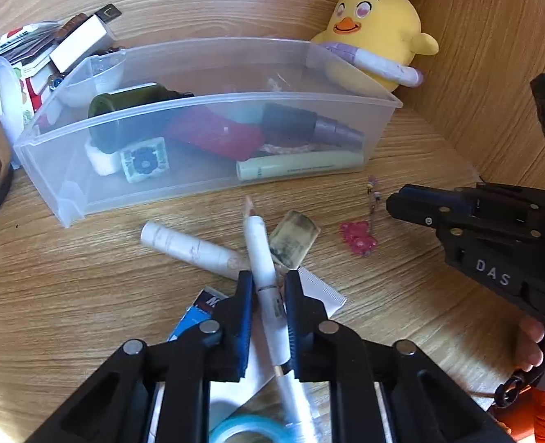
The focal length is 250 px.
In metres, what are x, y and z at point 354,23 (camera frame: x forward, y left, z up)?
(0.235, -0.106, 0.252)

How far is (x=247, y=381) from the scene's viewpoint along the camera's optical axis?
101 millimetres

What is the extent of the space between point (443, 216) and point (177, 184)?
16.9 cm

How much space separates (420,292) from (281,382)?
0.110 metres

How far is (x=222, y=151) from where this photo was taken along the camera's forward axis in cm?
14.8

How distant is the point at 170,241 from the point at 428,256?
17.9cm

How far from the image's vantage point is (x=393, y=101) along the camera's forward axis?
152 mm

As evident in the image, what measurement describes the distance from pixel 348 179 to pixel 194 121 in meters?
0.135

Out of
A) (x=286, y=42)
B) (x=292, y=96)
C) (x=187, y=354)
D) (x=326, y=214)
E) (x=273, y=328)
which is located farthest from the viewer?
(x=286, y=42)

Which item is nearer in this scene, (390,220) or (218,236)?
(218,236)

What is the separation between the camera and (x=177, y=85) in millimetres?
233

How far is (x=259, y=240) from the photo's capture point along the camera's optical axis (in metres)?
0.125

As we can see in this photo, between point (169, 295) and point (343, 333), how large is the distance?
0.316ft

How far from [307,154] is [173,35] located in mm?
284

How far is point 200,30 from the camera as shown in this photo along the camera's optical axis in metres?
0.273

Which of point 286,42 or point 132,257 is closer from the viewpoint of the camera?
point 132,257

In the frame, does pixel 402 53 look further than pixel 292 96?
Yes

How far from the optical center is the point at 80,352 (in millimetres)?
95

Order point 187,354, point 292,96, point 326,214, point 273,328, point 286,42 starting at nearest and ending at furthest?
1. point 187,354
2. point 273,328
3. point 292,96
4. point 326,214
5. point 286,42

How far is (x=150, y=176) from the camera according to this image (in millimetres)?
144

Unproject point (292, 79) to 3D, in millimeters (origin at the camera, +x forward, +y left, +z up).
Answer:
(271, -25, 173)

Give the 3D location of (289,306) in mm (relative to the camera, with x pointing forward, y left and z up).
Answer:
(92, -7, -33)

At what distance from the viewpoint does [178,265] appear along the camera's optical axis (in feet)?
0.455
